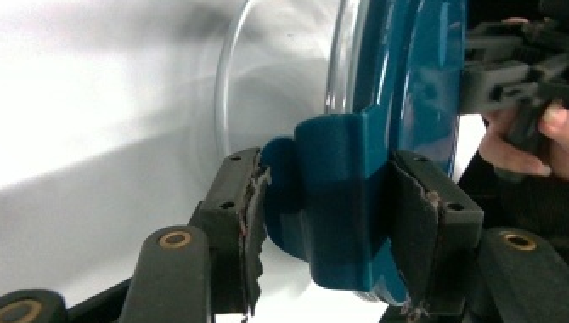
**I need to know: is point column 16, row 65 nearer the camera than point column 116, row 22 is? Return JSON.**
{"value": true}

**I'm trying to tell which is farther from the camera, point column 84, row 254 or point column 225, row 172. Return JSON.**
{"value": "point column 84, row 254"}

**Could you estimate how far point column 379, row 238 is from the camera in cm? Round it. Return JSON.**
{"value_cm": 10}

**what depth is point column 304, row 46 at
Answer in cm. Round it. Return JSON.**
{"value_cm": 25}

